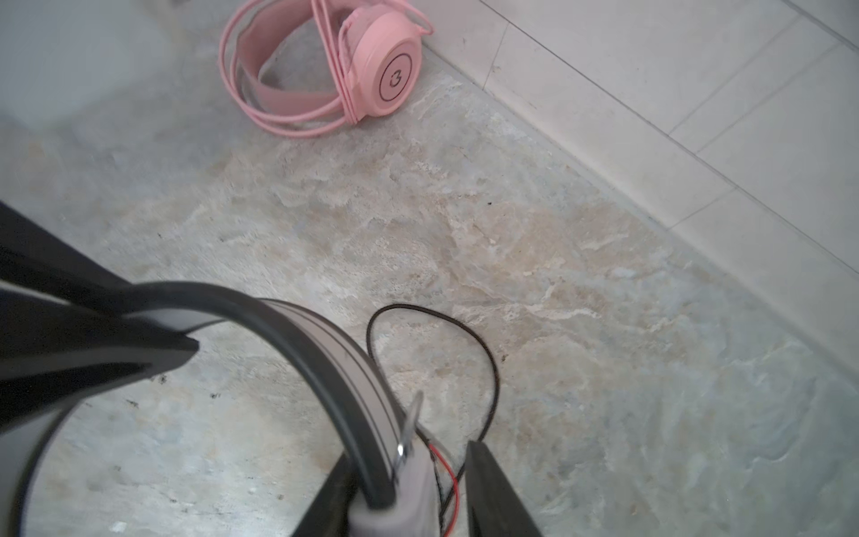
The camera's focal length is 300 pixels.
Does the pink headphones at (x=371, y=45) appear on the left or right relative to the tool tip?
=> Left.
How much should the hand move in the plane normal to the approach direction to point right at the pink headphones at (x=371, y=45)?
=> Left 3.9 centimetres, up 15.6 centimetres.
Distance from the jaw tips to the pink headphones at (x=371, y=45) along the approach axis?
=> Around 31.7 centimetres.
